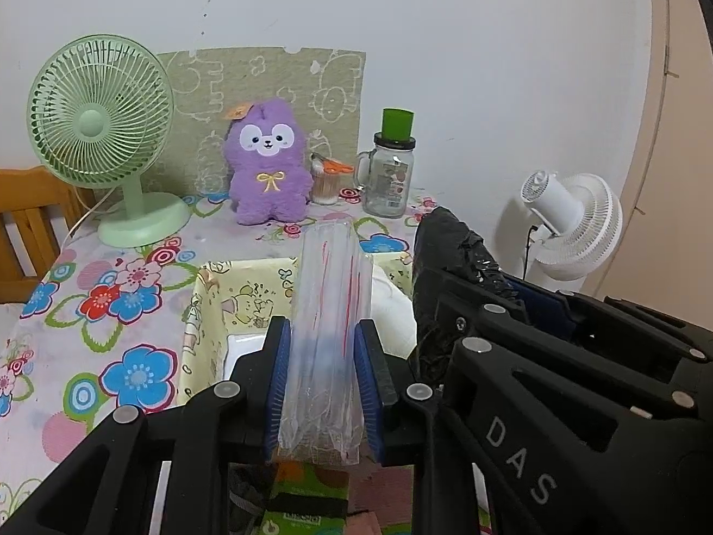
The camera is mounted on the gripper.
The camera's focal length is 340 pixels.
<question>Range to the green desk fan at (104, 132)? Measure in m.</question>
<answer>Close to 0.34 meters.</answer>
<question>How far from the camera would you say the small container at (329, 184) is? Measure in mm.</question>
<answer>Somewhere near 595 millimeters.</answer>
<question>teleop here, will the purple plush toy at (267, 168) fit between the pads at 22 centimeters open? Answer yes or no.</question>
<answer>Yes.</answer>
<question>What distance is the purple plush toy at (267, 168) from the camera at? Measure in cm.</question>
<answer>It's about 52 centimeters away.</answer>
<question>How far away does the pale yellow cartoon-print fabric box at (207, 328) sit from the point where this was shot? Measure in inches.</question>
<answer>10 inches or so.</answer>
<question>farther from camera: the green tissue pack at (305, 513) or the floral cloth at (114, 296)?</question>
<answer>It would be the floral cloth.</answer>
